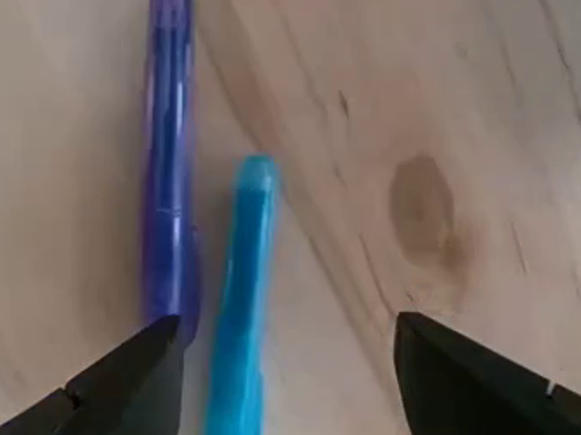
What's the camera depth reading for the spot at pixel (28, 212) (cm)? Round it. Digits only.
13
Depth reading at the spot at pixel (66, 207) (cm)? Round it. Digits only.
13
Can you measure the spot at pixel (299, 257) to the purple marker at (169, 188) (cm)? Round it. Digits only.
4
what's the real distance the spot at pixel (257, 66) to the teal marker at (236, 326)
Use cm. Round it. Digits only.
6
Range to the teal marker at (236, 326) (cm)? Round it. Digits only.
14
